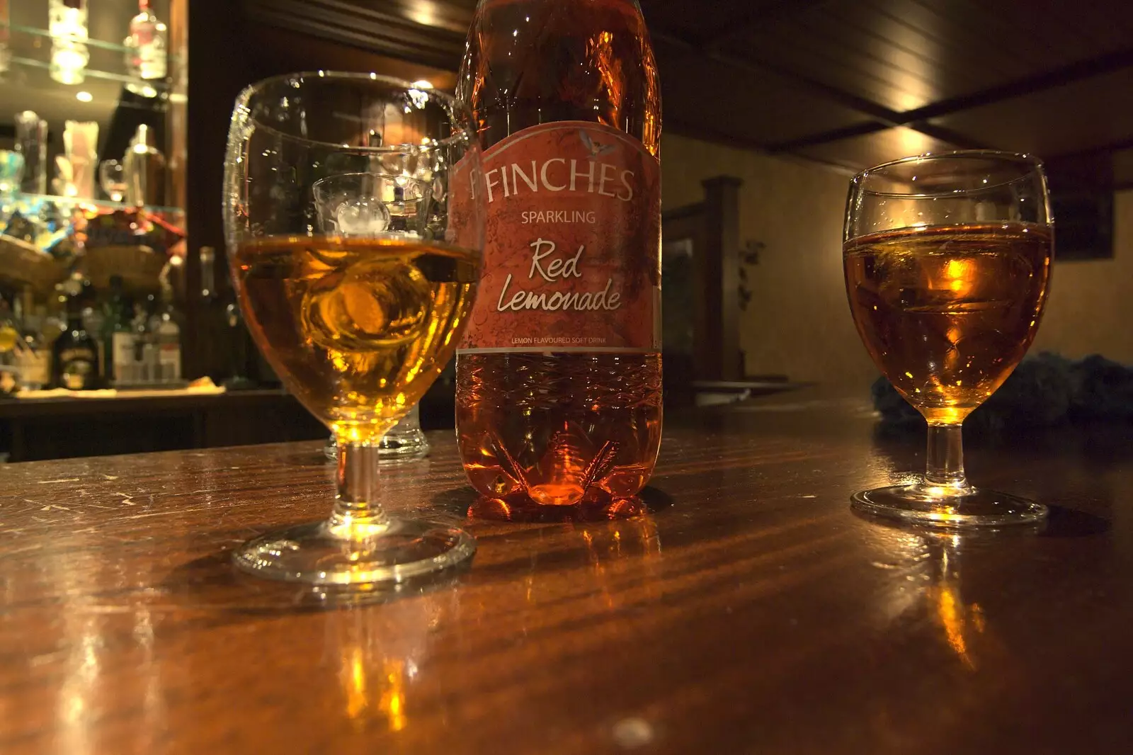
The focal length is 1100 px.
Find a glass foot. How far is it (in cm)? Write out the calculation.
Pixel: (355, 552)
Edges: (232, 557), (475, 547)
Span in pixels = sqrt((475 - 232)**2 + (557 - 547)**2) = 243 px
Physical span ~ 6.7 cm
Distance from the camera = focal length * physical span / span in pixels = 1100 * 6.7 / 243 = 30.3 cm
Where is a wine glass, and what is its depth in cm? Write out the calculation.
Pixel: (351, 289)
Edges: (347, 76), (360, 579)
Span in pixels = sqrt((360 - 347)**2 + (579 - 76)**2) = 503 px
Physical span ~ 14.4 cm
Distance from the camera = focal length * physical span / span in pixels = 1100 * 14.4 / 503 = 31.5 cm
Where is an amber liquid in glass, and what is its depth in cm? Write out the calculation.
Pixel: (356, 320)
Edges: (243, 304), (458, 336)
Span in pixels = sqrt((458 - 243)**2 + (336 - 304)**2) = 217 px
Physical span ~ 6.2 cm
Distance from the camera = focal length * physical span / span in pixels = 1100 * 6.2 / 217 = 31.4 cm
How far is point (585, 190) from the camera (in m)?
0.35
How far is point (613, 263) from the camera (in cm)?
35.4
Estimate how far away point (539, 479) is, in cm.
37.2
